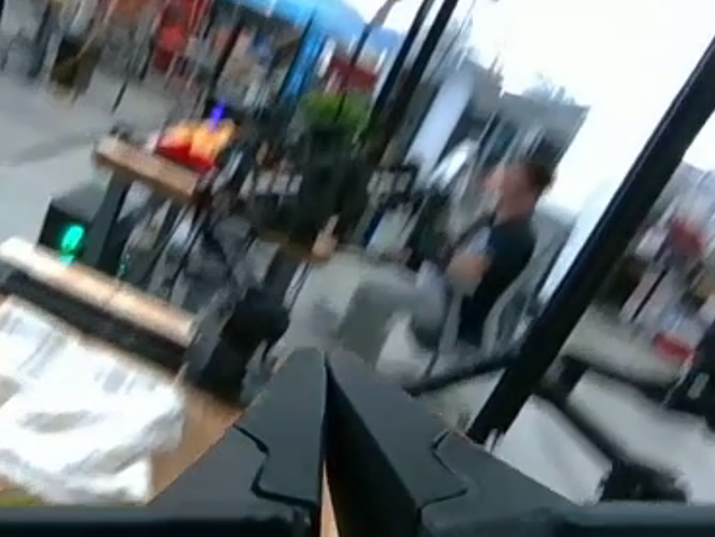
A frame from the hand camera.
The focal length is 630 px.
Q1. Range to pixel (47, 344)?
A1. ~0.695 m.

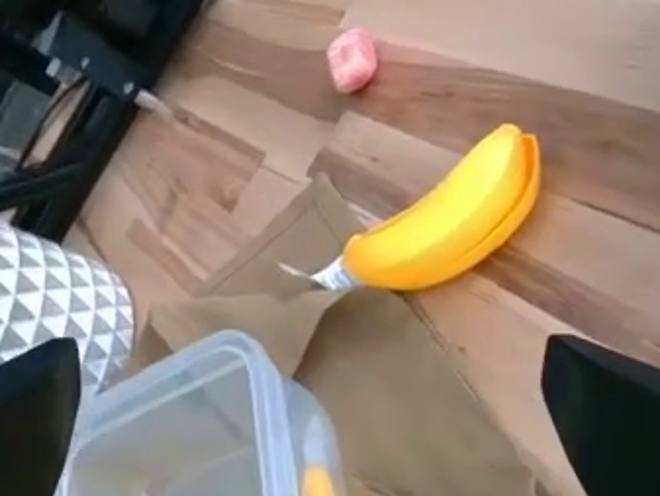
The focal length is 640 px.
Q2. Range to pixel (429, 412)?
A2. ~0.265 m.

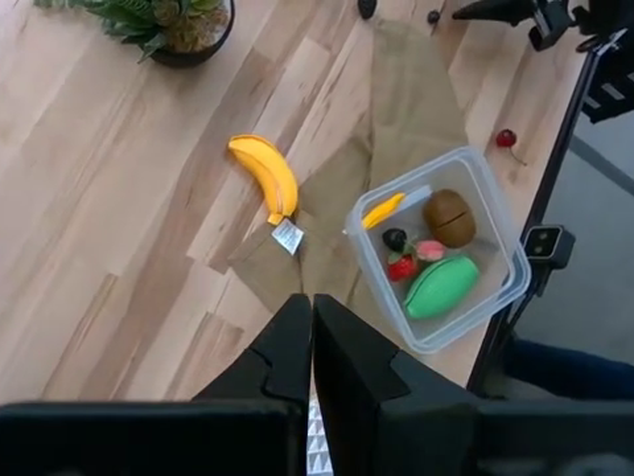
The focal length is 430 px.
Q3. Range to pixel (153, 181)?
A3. ~0.410 m.

